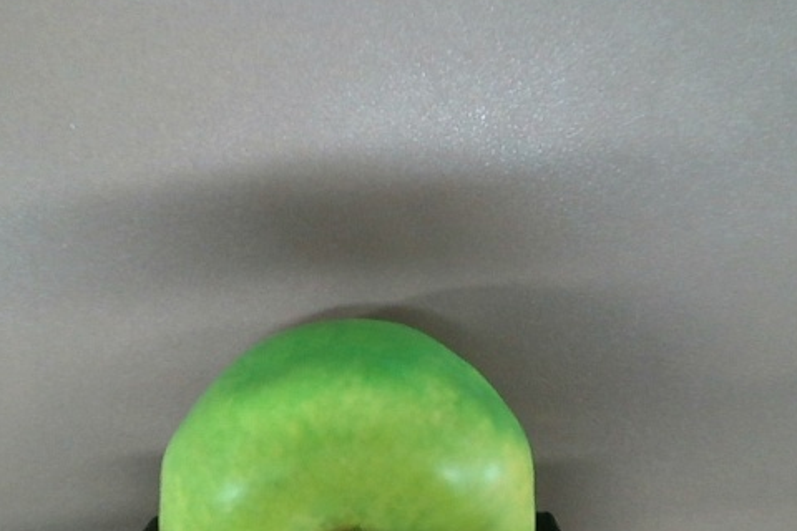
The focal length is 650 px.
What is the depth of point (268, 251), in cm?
17.5
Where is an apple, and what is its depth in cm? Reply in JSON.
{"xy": [349, 492], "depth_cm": 11.7}
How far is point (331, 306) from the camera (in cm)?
17.7
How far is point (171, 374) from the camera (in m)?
0.18
